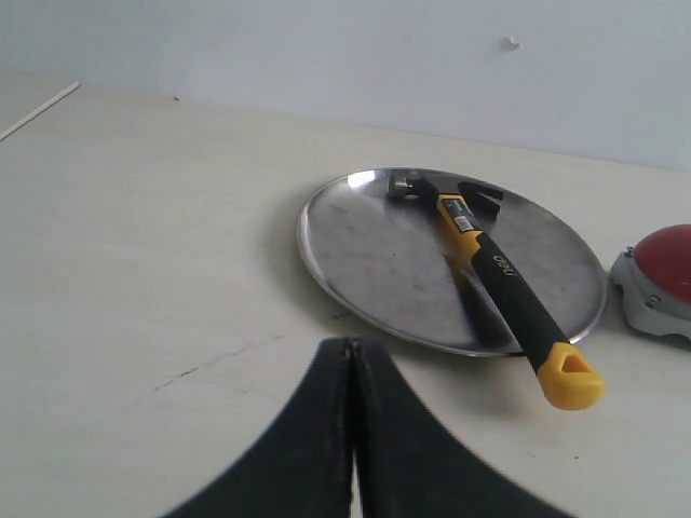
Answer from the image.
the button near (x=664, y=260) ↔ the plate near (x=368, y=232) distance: 23.3 cm
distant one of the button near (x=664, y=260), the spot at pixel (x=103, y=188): The spot at pixel (x=103, y=188)
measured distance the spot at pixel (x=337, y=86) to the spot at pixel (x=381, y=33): 8.1 cm
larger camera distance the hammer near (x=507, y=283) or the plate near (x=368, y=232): The plate
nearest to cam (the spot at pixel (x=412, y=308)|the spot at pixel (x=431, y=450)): The spot at pixel (x=431, y=450)
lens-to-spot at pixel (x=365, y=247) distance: 45.6 cm
